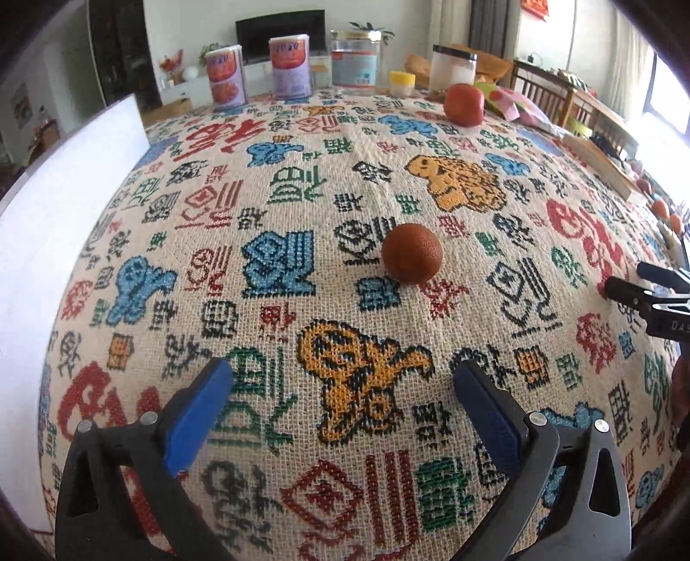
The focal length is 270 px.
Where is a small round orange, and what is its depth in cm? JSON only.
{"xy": [410, 250], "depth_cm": 12.2}
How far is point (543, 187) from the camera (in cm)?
20.9
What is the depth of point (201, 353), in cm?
11.6
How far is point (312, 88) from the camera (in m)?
0.413
